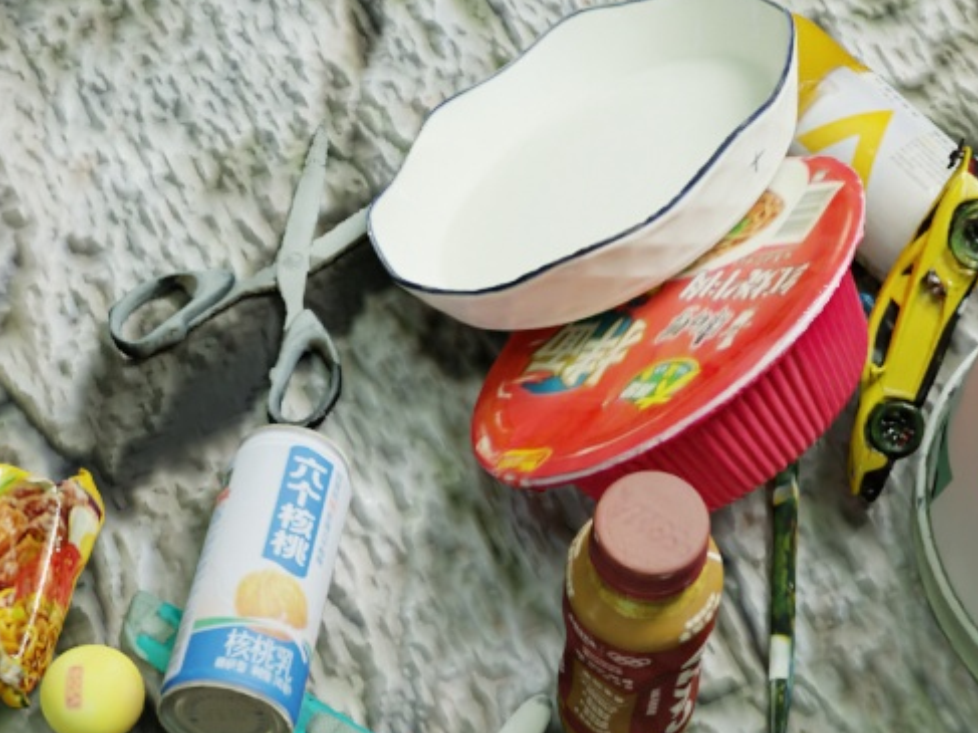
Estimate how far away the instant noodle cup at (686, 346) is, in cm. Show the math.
Endpoints: (474, 456), (864, 204)
Physical size ≈ 19.2 cm
Size in pixels = √((864 − 474)² + (456 − 204)²) = 464 px
Focal length ≈ 1840 px
Distance = focal length × physical size ÷ size in pixels = 1840 × 19.2 ÷ 464 = 76.1 cm
